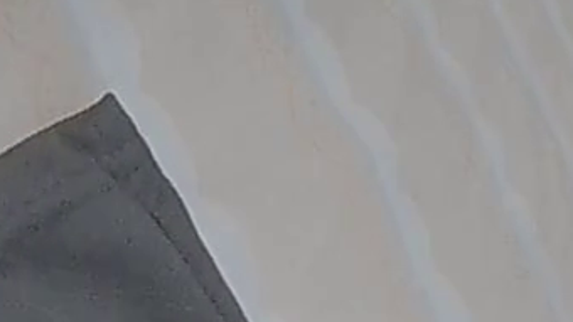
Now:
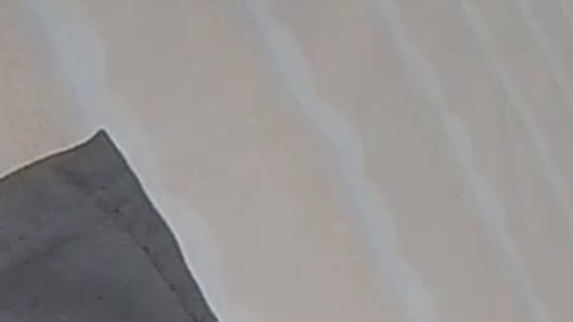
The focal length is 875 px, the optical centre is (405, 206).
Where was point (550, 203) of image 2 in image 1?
out of view
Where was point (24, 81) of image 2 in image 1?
[56, 77]
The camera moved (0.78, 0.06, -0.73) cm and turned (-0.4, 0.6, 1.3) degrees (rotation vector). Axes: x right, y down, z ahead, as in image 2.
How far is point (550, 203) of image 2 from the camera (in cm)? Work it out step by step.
In image 1: out of view, so can't triangulate
Depth ≈ 40.0 cm
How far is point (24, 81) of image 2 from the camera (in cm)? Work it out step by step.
In image 1: (56, 77)
Lens distortion: too large to triangulate
Depth ≈ 17.9 cm
